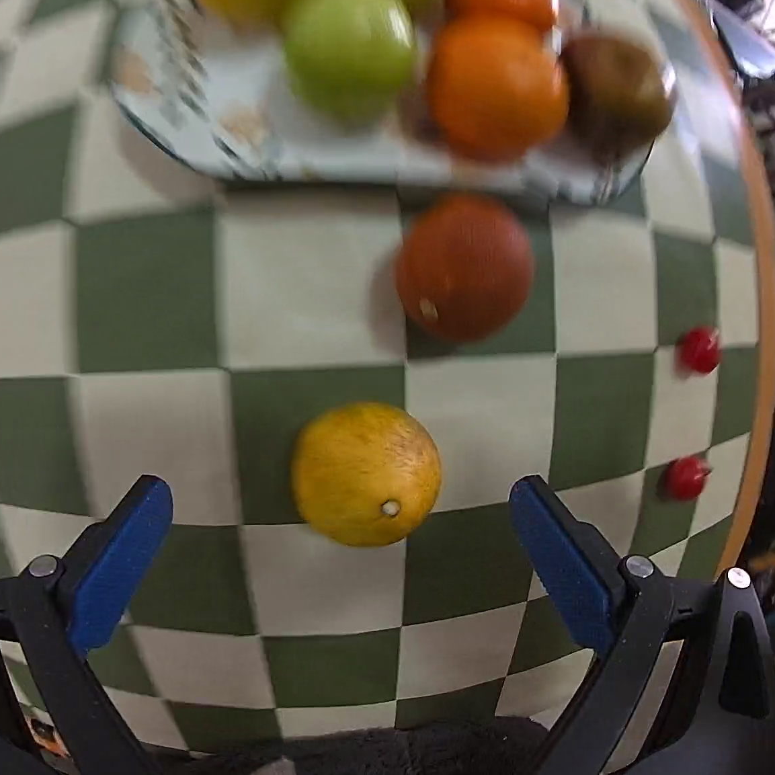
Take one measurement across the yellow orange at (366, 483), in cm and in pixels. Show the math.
Real span ≈ 5.5 cm
Edges: (366, 402), (366, 547)
Apparent span = 547 - 402 = 145 px
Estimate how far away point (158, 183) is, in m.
0.161
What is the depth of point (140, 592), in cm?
17.7
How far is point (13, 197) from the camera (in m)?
0.154
